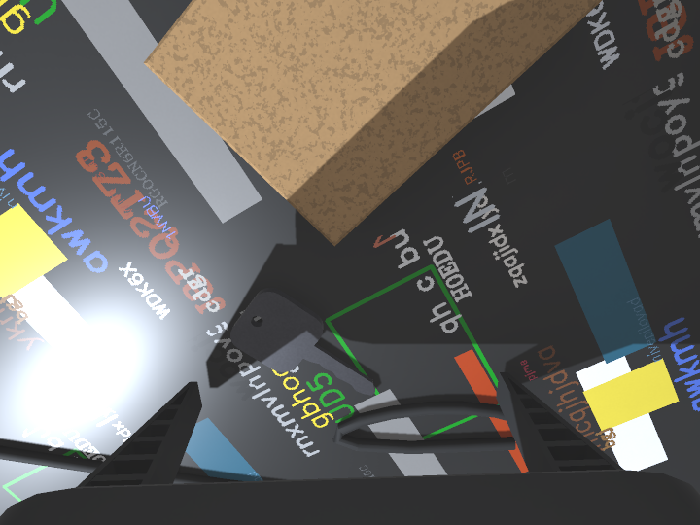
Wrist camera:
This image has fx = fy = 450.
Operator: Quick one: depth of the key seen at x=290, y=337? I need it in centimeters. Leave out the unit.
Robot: 14.7
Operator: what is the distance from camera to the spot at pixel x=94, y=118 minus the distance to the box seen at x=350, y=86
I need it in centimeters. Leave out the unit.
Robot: 2.5
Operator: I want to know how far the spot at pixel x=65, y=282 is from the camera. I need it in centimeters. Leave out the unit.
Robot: 14.3
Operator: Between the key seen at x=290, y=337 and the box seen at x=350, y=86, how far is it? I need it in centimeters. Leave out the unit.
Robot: 8.2
